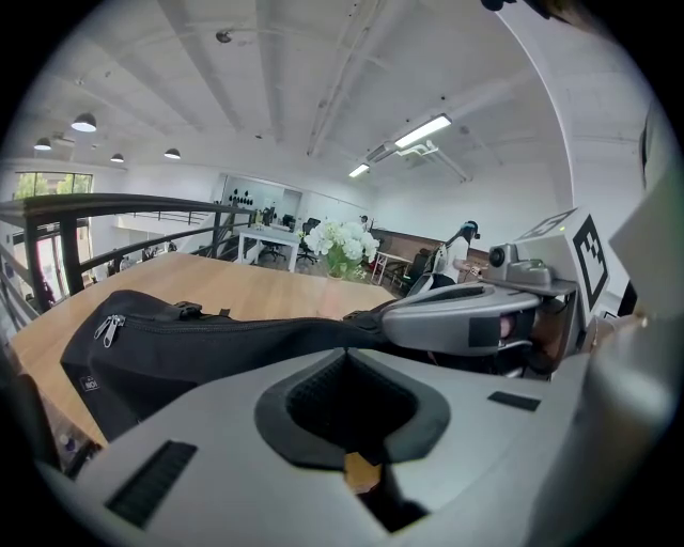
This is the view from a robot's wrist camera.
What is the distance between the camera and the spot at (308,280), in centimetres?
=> 74.8 centimetres
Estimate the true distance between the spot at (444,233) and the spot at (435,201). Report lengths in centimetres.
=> 83.3 centimetres
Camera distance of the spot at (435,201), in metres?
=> 3.153 metres
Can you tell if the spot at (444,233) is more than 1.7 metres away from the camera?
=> yes
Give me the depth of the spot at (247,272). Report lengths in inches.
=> 24.9 inches
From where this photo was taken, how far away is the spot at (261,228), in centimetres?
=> 247.6 centimetres
